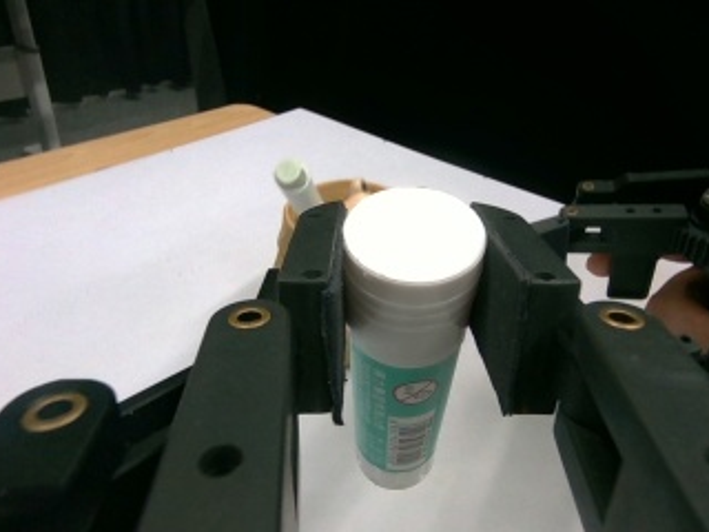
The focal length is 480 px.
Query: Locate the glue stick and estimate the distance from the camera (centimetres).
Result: x=413, y=333, 9.4 centimetres
